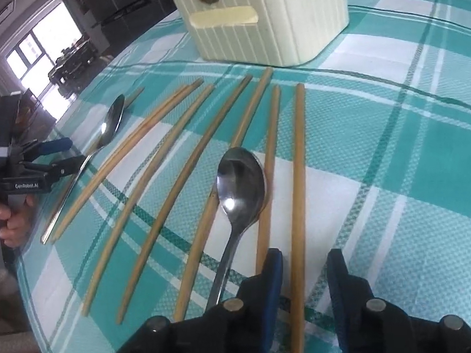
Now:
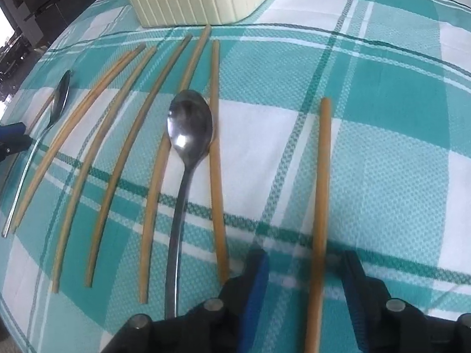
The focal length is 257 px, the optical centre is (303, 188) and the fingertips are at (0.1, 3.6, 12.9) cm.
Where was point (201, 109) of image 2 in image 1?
[253, 173]
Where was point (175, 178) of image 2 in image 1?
[220, 239]
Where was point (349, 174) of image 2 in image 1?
[408, 265]
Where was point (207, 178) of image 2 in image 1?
[253, 249]
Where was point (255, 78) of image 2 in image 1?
[317, 136]
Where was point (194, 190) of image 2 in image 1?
[238, 260]
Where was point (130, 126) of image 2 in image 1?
[179, 170]
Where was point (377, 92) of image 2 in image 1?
[448, 163]
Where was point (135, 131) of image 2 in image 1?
[184, 177]
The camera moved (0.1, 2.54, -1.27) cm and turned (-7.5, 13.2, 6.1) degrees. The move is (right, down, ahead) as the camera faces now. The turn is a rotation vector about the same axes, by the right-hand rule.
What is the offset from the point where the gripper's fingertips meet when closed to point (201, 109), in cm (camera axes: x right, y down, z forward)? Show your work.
In image 1: (253, 173)
Lens distortion: too large to triangulate
Depth by eye ≈ 13.8 cm
Right of the camera ≈ -6.0 cm
Down from the camera ≈ -4.7 cm
Offset = (right, down, depth) − fingertips = (-6.0, -4.7, 13.8) − (0.1, 3.6, 12.9) = (-6.1, -8.3, 0.9) cm
Between the fingers? no
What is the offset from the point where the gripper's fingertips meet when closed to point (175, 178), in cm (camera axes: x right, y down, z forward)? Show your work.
In image 1: (220, 239)
Lens distortion: too large to triangulate
Depth by eye ≈ 14.4 cm
Right of the camera ≈ -7.9 cm
Down from the camera ≈ -0.6 cm
Offset = (right, down, depth) − fingertips = (-7.9, -0.6, 14.4) − (0.1, 3.6, 12.9) = (-8.0, -4.2, 1.5) cm
Between the fingers? no
